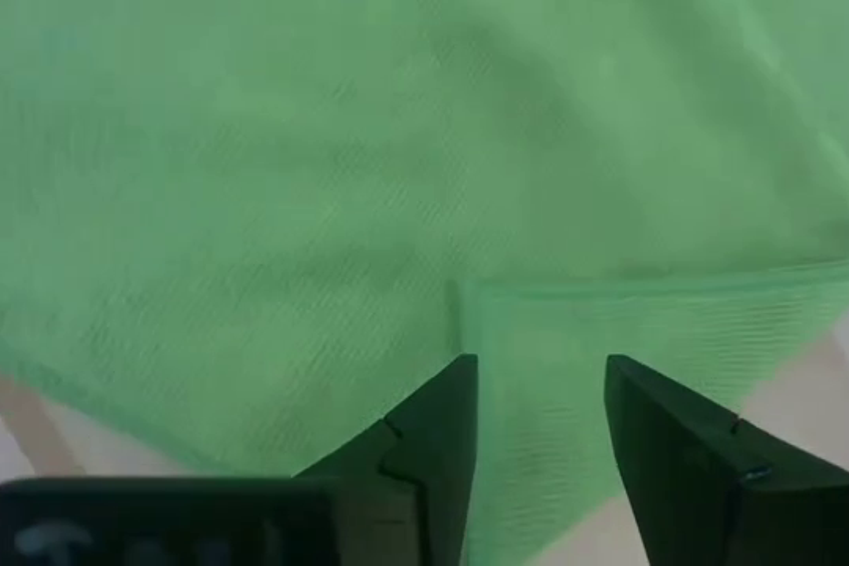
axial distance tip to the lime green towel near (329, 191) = 0.047 m.
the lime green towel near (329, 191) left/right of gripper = Left.
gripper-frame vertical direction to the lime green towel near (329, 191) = Up.
